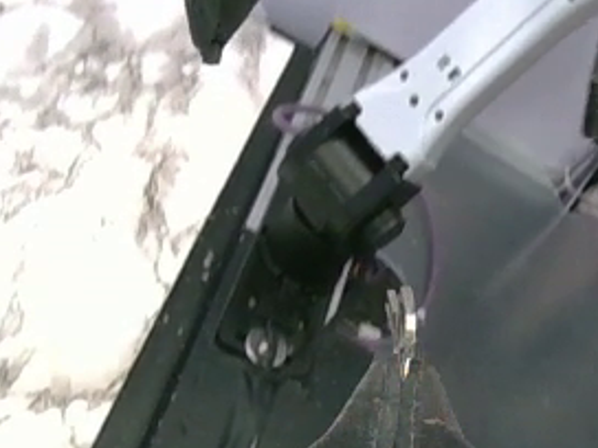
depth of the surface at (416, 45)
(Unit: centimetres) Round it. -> 87 centimetres
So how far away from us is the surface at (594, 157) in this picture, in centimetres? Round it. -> 85 centimetres
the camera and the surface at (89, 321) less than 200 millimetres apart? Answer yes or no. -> no
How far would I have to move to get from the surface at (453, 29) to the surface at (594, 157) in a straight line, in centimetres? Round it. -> 38 centimetres
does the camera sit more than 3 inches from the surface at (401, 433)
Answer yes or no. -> yes
